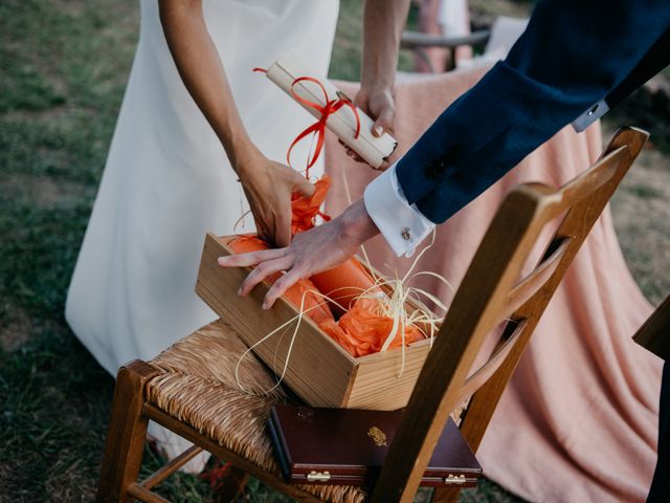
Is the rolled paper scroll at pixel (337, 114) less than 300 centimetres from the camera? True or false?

true

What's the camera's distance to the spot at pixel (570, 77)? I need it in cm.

about 101.0 centimetres

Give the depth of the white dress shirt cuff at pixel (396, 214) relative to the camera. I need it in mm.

about 1103 millimetres

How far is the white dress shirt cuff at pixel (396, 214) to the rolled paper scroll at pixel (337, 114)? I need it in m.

about 0.323 metres

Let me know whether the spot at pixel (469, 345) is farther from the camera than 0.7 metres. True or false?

true

